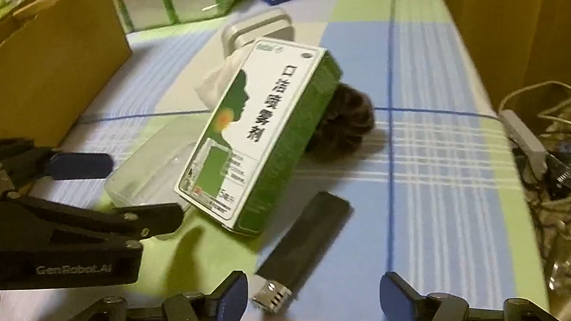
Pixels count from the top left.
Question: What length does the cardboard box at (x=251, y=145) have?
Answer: ~112 mm

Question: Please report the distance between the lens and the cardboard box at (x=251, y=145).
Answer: ~196 mm

